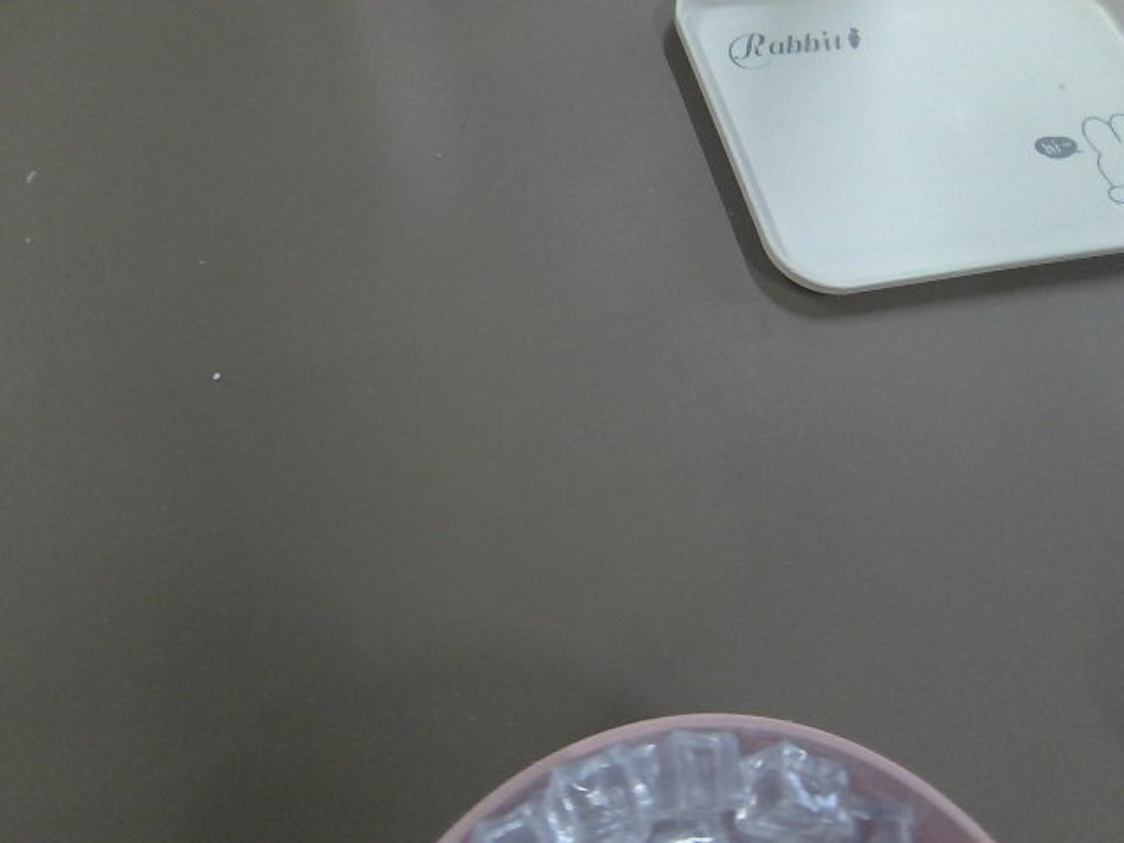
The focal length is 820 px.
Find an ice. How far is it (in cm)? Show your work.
Pixel: (794, 789)
Endpoints: (745, 789), (846, 794)
Apparent span = sqrt((846 - 745)^2 + (794 - 789)^2) = 101 px
Real span: about 2.6 cm
Distance from the camera = focal length * real span / apparent span = 820 * 2.6 / 101 = 21.1 cm
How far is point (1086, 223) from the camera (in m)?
0.405
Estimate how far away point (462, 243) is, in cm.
38.1
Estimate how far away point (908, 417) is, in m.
0.358
